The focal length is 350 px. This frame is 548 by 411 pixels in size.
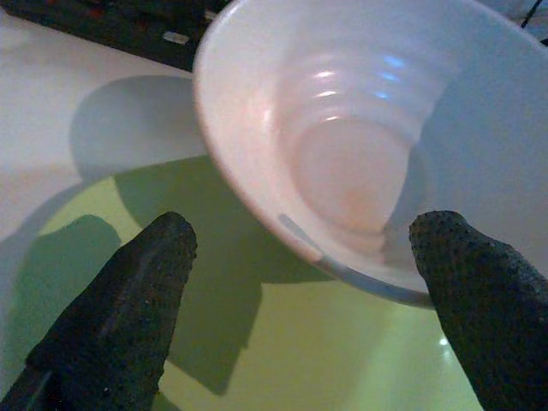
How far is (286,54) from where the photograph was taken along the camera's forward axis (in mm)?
163

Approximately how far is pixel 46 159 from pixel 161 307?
168mm

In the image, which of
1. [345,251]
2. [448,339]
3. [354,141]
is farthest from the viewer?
[354,141]

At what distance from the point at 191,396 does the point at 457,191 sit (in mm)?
137

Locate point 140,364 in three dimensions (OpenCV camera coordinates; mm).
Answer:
(-25, 29, 64)

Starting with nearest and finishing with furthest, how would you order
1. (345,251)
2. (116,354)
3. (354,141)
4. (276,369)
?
(116,354), (276,369), (345,251), (354,141)

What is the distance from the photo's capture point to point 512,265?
70 millimetres

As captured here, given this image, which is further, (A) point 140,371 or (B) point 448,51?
(B) point 448,51

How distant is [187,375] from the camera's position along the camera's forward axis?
111 mm

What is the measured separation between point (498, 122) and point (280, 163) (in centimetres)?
10.9

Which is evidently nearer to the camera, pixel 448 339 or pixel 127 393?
pixel 127 393

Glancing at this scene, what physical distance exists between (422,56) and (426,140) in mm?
45

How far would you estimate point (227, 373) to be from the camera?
11.4 centimetres

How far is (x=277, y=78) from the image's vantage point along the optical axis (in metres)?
0.162

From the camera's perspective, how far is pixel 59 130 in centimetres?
21.9

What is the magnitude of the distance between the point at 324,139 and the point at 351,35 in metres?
0.057

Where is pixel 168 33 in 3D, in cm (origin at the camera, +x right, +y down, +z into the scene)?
(-9.5, -15.6, 31.0)

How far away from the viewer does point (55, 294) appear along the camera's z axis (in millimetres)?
119

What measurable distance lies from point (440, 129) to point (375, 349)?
0.365ft

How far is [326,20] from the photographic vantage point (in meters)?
0.167

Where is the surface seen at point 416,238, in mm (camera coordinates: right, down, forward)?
(41, 9, 100)

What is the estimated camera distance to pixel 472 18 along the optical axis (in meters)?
0.165

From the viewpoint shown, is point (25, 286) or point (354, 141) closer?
point (25, 286)
